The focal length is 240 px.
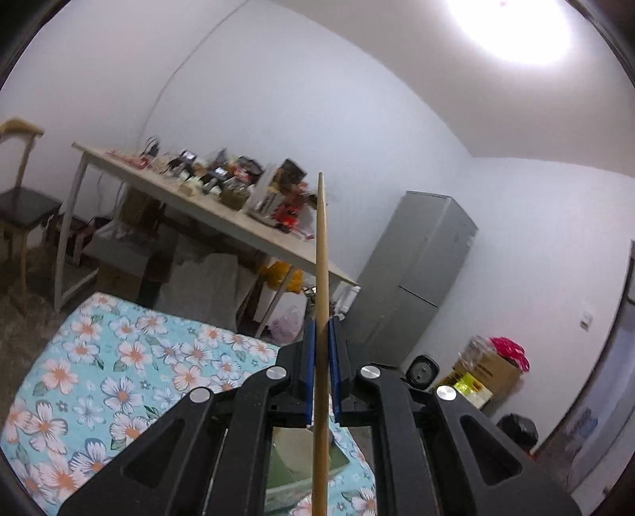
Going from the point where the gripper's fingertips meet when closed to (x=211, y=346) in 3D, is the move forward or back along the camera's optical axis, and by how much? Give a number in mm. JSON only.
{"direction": "forward", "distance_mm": 327}

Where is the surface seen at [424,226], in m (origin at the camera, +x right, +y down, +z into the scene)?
(0.916, -0.353, 1.933)

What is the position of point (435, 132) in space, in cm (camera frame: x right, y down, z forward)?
(134.6, -154.4, 226.1)

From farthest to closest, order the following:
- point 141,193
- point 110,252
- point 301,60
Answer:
point 301,60 → point 141,193 → point 110,252

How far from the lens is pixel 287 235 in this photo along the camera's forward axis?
1.197 m

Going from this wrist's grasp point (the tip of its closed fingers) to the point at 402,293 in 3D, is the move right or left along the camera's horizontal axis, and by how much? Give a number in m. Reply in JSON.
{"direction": "right", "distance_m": 0.697}

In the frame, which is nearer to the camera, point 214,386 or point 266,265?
point 214,386

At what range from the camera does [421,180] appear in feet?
7.777

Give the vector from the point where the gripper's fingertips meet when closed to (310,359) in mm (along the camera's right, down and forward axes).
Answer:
(-2, 1, -40)

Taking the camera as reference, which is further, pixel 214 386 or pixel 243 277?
pixel 243 277

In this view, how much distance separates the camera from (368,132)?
205.1cm

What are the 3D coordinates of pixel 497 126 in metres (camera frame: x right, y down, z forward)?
(1.986, -1.553, 1.809)

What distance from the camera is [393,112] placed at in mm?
2060

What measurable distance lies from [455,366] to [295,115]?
2.430 meters

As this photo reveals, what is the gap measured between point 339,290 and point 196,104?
7.182 feet

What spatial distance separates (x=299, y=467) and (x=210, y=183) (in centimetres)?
117.7

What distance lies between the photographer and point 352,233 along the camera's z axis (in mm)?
2325

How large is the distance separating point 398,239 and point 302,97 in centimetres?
158.1

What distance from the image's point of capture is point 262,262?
1.826m

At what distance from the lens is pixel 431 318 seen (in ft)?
7.119

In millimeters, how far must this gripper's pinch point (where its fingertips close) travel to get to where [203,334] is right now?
430

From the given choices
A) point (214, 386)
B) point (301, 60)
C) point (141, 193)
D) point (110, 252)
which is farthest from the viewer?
point (301, 60)

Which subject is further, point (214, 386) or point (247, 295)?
point (247, 295)

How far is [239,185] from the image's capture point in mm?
1027

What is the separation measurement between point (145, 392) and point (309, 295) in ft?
5.739

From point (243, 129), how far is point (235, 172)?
0.634m

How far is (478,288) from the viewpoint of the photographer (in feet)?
6.277
